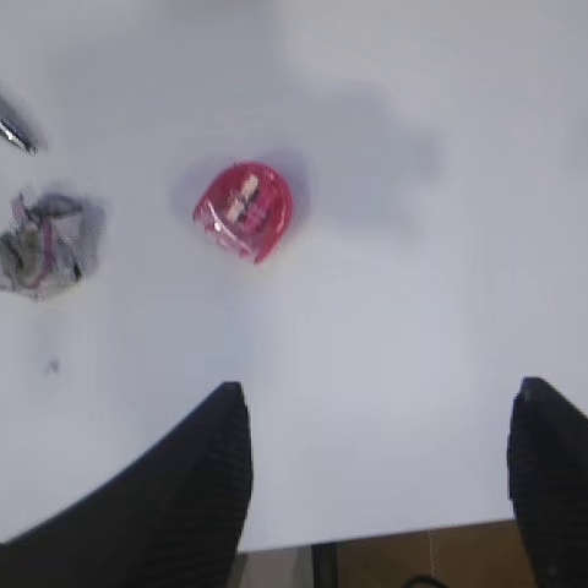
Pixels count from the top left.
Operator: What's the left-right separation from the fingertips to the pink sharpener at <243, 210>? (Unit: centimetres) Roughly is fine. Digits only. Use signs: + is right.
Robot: -6
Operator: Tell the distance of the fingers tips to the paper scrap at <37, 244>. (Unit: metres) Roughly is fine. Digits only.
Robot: 0.20
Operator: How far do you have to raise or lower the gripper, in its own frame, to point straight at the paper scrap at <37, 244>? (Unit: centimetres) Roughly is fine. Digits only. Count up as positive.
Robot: -2
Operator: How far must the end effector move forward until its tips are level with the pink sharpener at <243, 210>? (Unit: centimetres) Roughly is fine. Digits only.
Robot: 15
